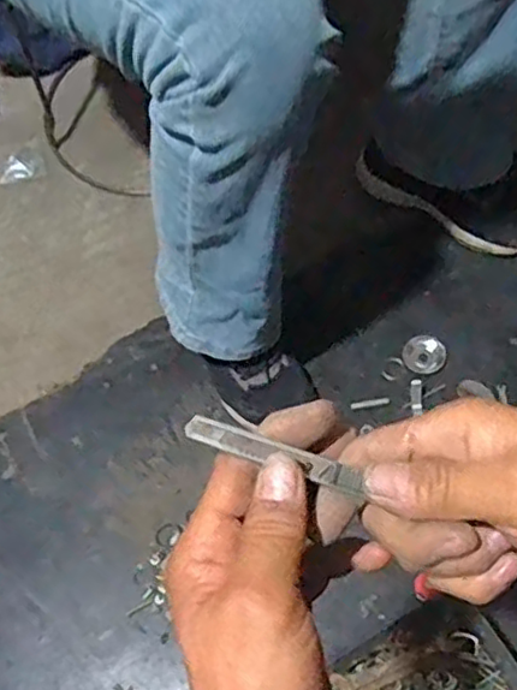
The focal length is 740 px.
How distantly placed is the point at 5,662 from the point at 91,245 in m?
0.484

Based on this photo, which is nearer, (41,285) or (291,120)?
(291,120)

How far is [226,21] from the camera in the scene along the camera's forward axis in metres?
0.476

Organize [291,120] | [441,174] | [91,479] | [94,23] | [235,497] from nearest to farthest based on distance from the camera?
[235,497]
[291,120]
[94,23]
[91,479]
[441,174]

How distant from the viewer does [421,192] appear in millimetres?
884

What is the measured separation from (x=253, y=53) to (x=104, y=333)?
1.433ft

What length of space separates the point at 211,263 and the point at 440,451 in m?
0.390

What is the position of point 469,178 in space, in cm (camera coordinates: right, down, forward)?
(23.5, -17.6, 86.1)

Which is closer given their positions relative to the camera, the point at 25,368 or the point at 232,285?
the point at 232,285

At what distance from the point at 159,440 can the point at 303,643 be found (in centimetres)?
55.1

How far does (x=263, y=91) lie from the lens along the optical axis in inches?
19.58

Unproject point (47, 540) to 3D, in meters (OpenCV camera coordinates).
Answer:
(-0.211, 0.196, 0.721)

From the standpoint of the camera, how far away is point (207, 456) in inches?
30.31

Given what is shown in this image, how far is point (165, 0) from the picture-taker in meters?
0.491

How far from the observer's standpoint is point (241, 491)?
0.284 meters

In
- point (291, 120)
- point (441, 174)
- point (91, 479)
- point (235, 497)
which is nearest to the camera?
point (235, 497)

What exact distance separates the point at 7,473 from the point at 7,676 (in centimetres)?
20.7

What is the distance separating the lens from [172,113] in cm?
52.1

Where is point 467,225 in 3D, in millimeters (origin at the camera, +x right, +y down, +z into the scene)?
(238, -129, 872)

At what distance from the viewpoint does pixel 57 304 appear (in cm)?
87.5

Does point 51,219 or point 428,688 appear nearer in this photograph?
point 428,688

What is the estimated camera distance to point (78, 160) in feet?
3.157

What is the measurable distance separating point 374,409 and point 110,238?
376 mm
